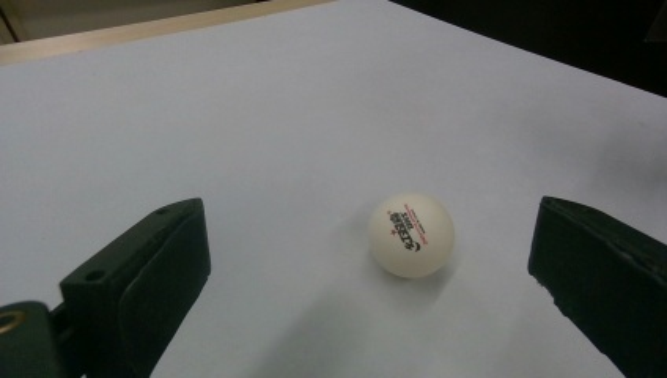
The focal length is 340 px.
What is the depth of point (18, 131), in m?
0.215
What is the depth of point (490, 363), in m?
0.143
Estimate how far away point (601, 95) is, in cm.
34.5
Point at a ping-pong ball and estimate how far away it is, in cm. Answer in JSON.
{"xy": [411, 229], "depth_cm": 14.3}
